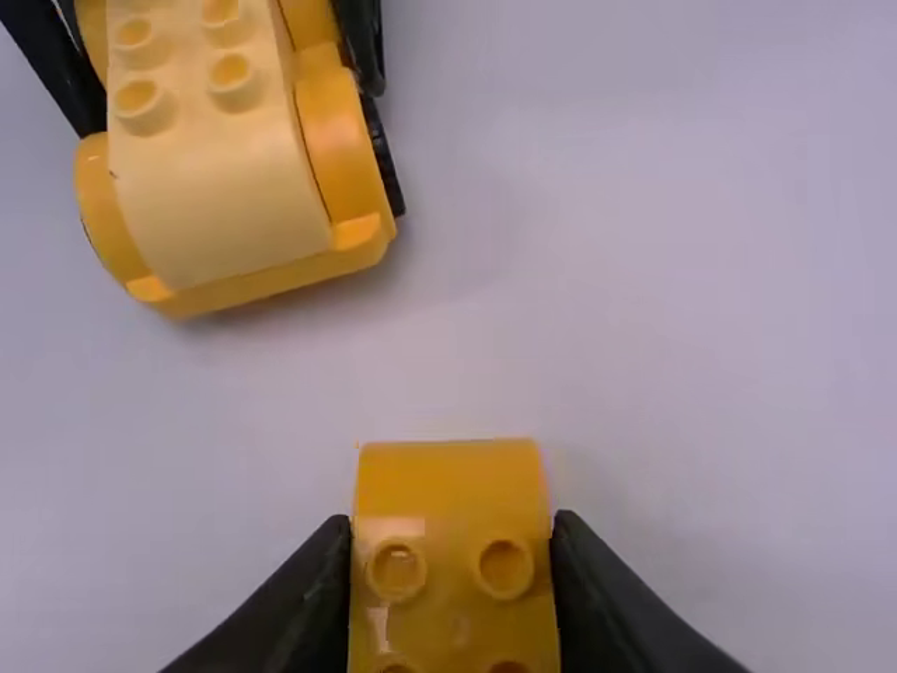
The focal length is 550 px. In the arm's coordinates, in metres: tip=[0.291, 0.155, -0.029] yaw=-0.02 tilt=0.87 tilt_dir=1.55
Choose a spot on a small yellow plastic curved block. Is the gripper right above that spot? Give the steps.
Small yellow plastic curved block: at (453, 595)
Spot straight below the gripper: (454, 544)
Gap right in the image ~ 0.000 m
Gap up in the image ~ -0.008 m
Image right, in the arm's axes = (cos(yaw), sin(yaw)) = (cos(-0.02), sin(-0.02)) = (1.000, -0.020)
Image up, in the arm's axes = (-sin(yaw), cos(yaw)) = (0.020, 1.000)
Move = gap right * image right + gap up * image up = 0.000 * (1.000, -0.020) + (-0.008) * (0.020, 1.000) = (0.000, -0.008) m
New position = tip + move = (0.291, 0.155) + (0.000, -0.008) = (0.291, 0.147) m
Distance to move = sqrt(0.000**2 + (-0.008)**2) = 0.008 m
Lined up (within 0.02 m)? 0.008 < 0.02, so yes
